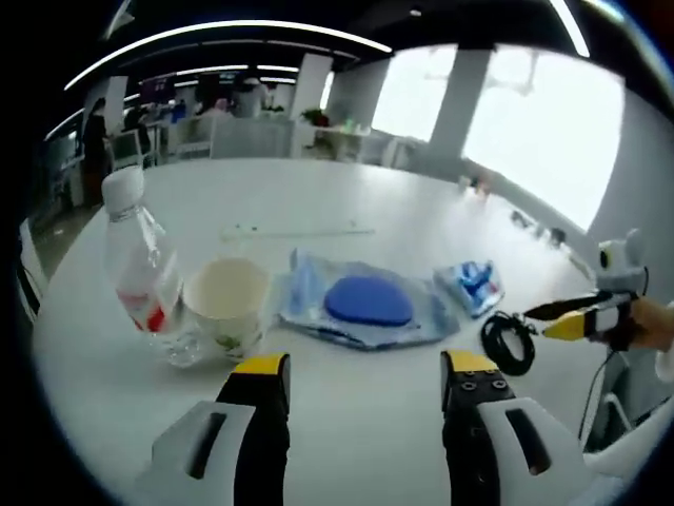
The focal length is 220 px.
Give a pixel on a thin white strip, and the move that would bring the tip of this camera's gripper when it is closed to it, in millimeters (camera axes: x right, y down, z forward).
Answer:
[300,231], offset (-101, -101, 264)

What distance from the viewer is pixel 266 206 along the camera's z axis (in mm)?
440

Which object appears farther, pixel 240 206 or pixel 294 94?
pixel 294 94

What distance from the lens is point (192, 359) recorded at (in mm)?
155

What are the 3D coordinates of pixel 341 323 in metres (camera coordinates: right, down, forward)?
(-0.019, 0.070, 0.241)

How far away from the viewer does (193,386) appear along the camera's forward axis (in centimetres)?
13.8

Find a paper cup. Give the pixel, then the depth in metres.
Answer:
(225, 305), 0.146 metres

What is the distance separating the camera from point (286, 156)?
1.064m

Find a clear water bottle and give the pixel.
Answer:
(142,260)

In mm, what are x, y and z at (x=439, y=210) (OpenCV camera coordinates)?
(265, -161, 688)

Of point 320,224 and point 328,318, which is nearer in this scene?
point 328,318

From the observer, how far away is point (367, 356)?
0.219 m

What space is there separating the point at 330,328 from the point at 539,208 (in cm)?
232.4

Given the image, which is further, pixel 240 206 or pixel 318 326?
pixel 240 206

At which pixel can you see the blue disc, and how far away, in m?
(365, 305), 0.262 m

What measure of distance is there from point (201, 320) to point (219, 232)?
0.253 metres

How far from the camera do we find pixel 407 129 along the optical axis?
3030mm

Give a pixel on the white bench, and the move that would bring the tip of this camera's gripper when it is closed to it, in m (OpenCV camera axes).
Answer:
(316, 200), offset (-0.097, -0.190, 0.389)

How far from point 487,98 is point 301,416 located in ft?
9.834

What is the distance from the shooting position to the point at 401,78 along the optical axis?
2852 mm

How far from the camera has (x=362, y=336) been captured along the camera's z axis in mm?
232

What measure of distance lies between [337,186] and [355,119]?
446.2cm
